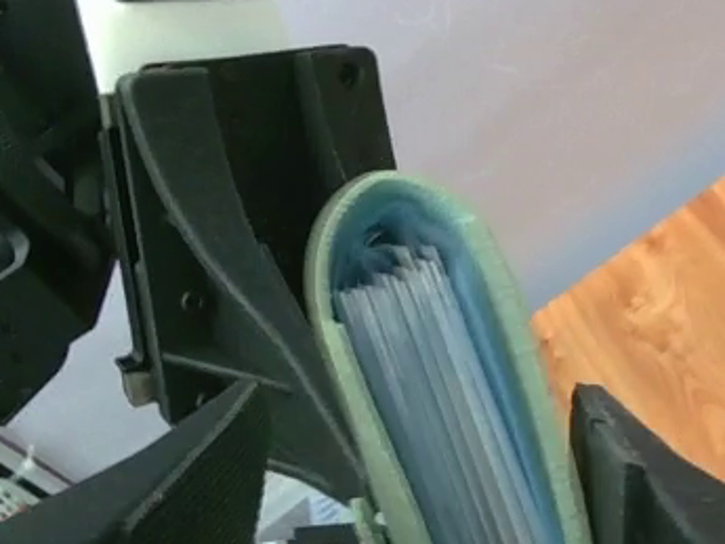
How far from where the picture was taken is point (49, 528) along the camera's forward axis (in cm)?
8.9

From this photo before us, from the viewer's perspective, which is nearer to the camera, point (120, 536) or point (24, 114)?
point (120, 536)

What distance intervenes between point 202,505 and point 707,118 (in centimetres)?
69.4

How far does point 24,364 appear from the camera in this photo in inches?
13.52

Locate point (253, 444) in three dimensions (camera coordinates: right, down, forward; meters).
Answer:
(-0.016, 0.026, 0.140)

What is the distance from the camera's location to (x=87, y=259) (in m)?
0.330

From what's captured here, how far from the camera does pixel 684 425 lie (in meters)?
0.571

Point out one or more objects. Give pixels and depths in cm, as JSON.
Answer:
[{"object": "holder", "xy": [356, 358], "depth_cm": 14.7}]

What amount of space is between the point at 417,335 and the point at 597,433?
0.033 meters

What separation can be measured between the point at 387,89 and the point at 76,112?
0.403 metres

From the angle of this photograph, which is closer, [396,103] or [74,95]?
[74,95]

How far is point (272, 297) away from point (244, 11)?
88mm

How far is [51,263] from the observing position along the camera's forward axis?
0.328m

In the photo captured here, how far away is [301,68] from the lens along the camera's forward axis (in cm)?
25.1

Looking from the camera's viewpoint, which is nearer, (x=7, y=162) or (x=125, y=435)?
(x=7, y=162)

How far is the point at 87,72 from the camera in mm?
301

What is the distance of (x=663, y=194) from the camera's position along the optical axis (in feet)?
2.447

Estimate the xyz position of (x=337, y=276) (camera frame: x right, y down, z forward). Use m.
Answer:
(-0.004, 0.001, 0.154)
